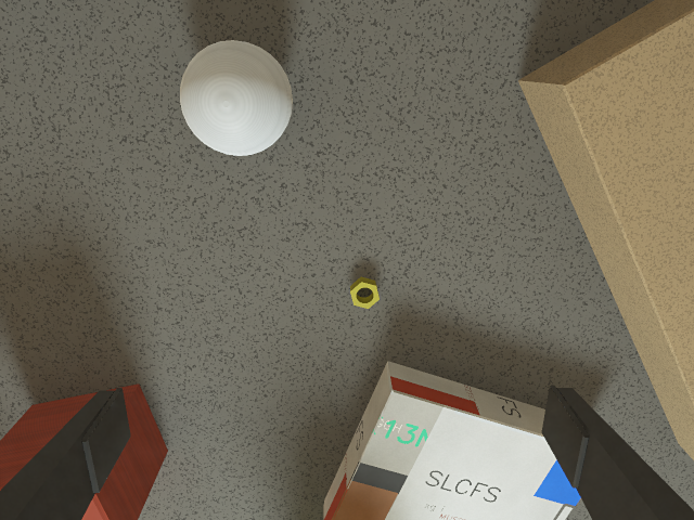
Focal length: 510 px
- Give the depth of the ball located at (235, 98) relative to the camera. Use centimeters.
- approximately 17.9 cm
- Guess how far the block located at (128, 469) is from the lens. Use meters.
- approximately 0.243 m
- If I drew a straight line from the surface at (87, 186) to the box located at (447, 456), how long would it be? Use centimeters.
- approximately 21.6 cm
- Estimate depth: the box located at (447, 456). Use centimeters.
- approximately 25.8 cm
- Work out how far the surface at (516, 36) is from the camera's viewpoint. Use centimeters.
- approximately 21.3 cm
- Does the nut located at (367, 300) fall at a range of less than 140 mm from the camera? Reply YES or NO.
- NO
